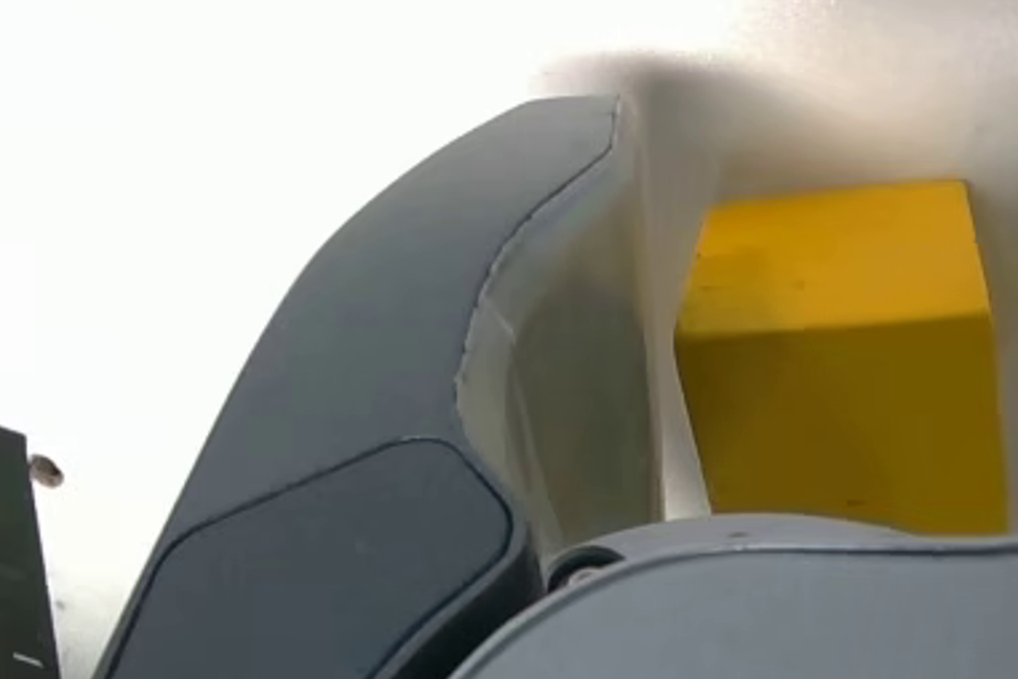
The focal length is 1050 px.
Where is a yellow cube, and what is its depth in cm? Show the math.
Location: (851, 362)
Edges: (681, 377), (995, 354)
Apparent size = sqrt((995 - 681)**2 + (377 - 354)**2) = 315 px
Actual size ~ 3.9 cm
Depth = focal length * actual size / apparent size = 1050 * 3.9 / 315 = 13.0 cm
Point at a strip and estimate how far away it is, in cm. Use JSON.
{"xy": [6, 586], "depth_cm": 25.7}
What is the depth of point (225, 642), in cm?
6.5
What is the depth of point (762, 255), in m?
0.148
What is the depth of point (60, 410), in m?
0.224
